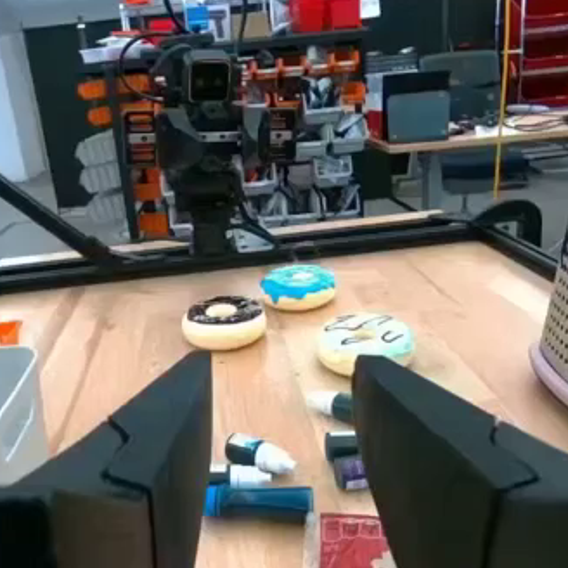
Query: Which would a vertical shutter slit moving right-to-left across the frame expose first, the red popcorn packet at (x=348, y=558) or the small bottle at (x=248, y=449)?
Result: the red popcorn packet
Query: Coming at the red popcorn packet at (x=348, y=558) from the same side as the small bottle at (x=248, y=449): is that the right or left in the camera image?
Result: left
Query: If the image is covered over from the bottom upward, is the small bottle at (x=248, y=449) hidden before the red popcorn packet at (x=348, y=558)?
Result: no
